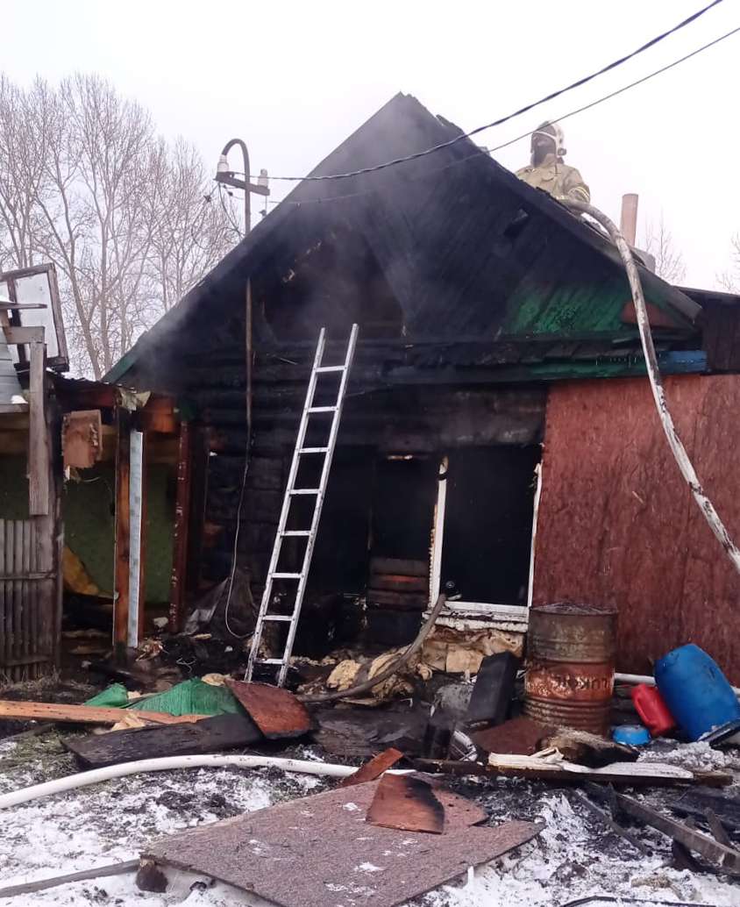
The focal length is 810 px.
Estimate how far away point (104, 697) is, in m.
6.16
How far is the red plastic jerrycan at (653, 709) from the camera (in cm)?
539.1
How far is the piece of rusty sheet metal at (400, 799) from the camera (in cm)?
394.1
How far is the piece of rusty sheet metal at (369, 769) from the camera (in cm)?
456.2
